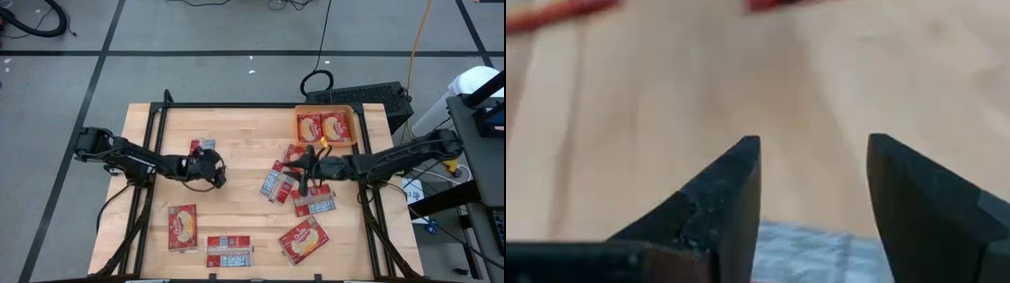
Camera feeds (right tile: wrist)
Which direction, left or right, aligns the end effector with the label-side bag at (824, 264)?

right

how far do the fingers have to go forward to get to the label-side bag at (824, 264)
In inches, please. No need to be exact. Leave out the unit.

3

